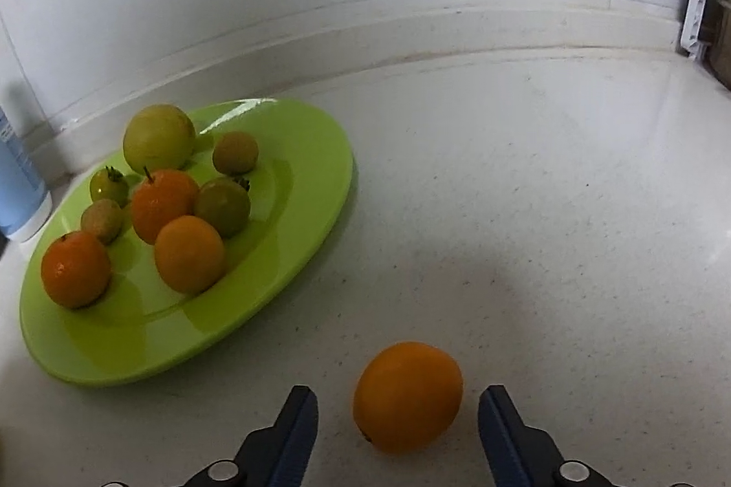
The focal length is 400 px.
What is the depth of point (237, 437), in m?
0.130
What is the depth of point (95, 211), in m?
0.182
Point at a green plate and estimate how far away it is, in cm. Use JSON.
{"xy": [295, 244], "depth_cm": 16.1}
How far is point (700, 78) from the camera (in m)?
0.315
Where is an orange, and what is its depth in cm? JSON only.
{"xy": [409, 405], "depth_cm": 10.9}
